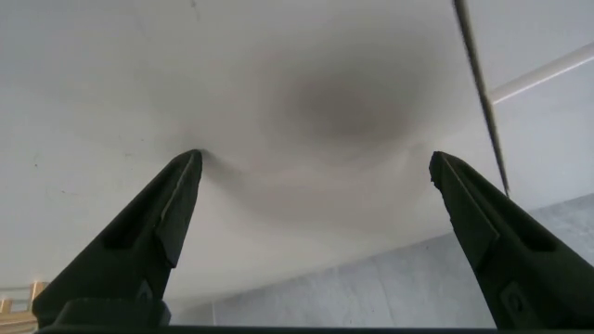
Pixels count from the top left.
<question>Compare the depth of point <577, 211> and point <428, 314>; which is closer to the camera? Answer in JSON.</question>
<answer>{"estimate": "point <577, 211>"}</answer>
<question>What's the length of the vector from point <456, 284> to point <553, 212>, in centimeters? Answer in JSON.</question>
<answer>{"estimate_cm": 20.1}</answer>
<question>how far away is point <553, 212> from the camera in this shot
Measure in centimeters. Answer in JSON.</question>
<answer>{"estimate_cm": 49.5}</answer>
